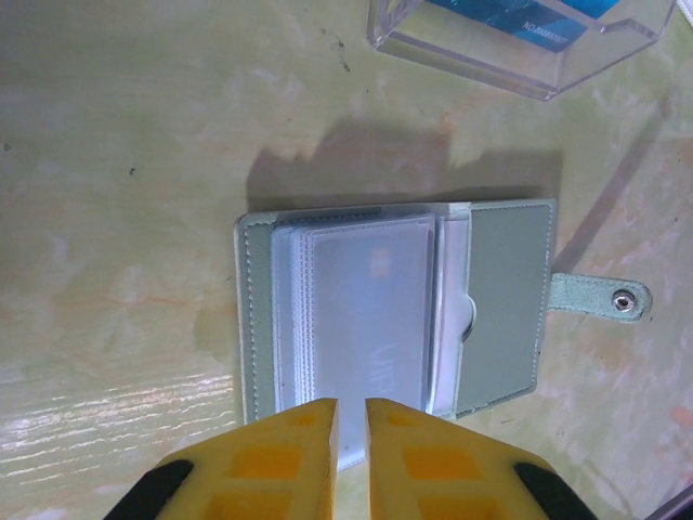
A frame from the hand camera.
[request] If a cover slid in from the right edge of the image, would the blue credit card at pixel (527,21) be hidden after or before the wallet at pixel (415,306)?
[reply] Before.
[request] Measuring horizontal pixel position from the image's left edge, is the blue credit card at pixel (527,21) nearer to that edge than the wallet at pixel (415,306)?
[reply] No.
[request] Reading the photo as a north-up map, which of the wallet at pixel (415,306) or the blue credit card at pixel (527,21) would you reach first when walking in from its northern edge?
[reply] The blue credit card.
